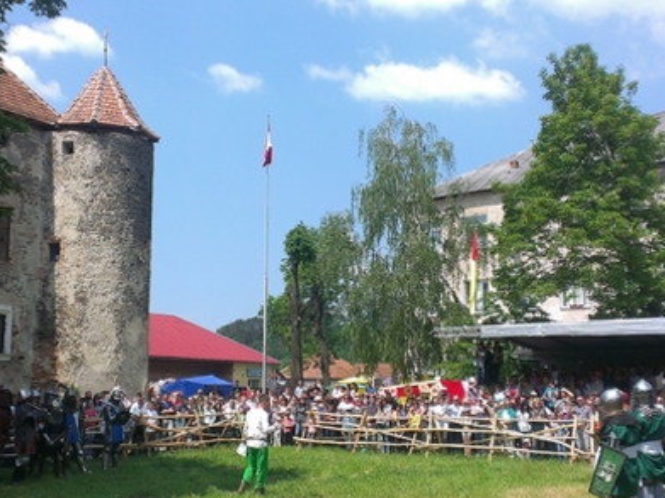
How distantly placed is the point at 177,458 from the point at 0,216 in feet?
25.9

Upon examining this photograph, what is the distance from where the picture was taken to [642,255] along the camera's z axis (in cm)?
3530

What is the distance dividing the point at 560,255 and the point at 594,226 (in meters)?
1.99

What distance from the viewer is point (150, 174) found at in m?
34.2

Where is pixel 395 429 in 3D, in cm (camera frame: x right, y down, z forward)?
(169, 485, 2581)

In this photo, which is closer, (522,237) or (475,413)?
(475,413)

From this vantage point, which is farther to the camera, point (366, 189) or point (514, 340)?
point (366, 189)

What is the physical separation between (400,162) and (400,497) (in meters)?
26.2

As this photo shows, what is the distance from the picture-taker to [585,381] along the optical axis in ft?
101

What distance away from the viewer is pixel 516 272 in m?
37.5

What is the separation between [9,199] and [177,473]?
14691 mm

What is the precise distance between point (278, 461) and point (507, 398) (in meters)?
7.78

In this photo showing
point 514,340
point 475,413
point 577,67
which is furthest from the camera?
point 577,67

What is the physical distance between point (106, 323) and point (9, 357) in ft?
10.7

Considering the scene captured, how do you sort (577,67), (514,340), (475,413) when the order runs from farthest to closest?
1. (577,67)
2. (514,340)
3. (475,413)

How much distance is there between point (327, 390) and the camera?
3767 cm

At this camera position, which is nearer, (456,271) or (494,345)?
(494,345)

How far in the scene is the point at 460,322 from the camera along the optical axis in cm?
3970

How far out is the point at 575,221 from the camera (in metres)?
36.1

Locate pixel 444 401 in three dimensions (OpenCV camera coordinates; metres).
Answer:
(3.14, 4.29, 26.95)

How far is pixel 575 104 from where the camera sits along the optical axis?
1438 inches

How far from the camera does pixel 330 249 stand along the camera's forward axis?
43.0 m

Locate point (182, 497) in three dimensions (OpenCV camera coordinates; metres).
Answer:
(-2.60, 4.32, 16.65)
